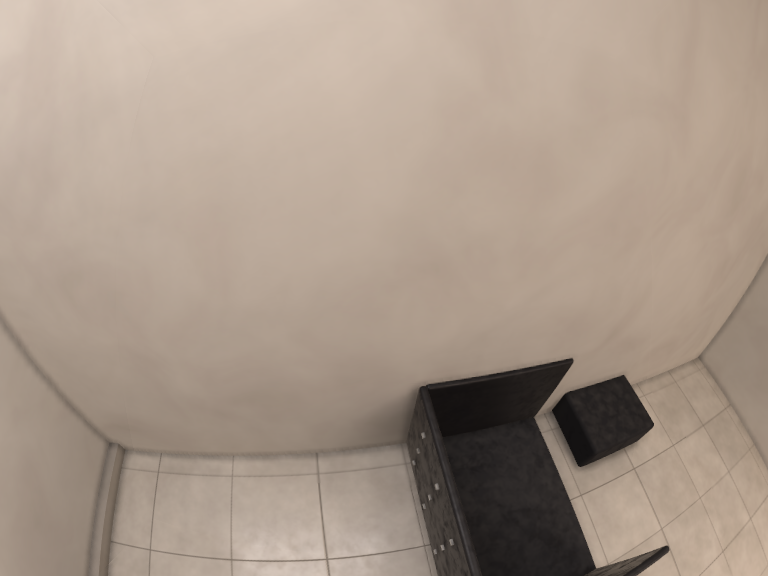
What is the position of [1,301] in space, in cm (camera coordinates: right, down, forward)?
(-120.0, 4.2, 58.0)

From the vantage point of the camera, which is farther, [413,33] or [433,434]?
[433,434]

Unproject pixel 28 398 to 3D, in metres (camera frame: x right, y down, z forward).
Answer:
(-1.267, 0.394, 0.692)

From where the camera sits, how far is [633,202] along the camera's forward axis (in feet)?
2.512

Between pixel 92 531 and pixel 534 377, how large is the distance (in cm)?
199.4

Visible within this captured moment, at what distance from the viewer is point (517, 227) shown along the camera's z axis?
0.762 metres

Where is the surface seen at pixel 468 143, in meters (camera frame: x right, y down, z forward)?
(0.165, -0.281, 0.611)

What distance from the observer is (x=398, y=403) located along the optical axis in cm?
117.4

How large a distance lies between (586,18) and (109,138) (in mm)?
961

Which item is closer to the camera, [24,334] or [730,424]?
[24,334]

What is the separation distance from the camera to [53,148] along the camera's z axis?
420 mm

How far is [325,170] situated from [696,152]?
108.8cm

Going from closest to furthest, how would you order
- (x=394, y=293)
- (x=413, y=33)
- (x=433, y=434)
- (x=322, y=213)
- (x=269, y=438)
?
(x=413, y=33)
(x=322, y=213)
(x=394, y=293)
(x=433, y=434)
(x=269, y=438)

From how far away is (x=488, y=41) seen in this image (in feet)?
1.577

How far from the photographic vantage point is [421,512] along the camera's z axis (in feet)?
3.844

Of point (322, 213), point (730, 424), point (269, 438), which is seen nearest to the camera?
point (322, 213)

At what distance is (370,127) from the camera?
0.564 m

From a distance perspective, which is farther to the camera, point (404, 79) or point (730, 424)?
point (730, 424)

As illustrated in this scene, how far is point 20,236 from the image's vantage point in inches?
19.65

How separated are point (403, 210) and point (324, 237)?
0.172 meters

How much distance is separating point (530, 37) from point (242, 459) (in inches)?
67.90

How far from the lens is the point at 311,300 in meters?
0.799

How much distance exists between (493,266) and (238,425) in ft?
3.413
